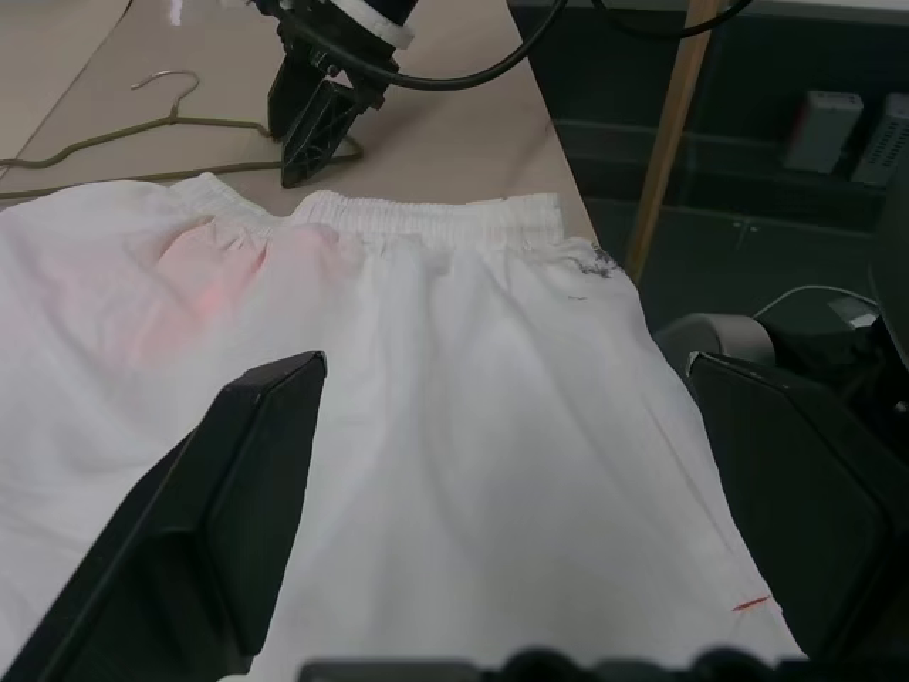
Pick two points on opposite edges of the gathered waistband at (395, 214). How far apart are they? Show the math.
Real size ≈ 21.7 cm
Endpoints: (184, 202), (563, 224)
Size in the image = √((563 − 184)² + (224 − 202)²) = 380 px
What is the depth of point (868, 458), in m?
0.07
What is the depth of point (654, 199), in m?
0.88
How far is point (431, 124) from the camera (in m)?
0.39
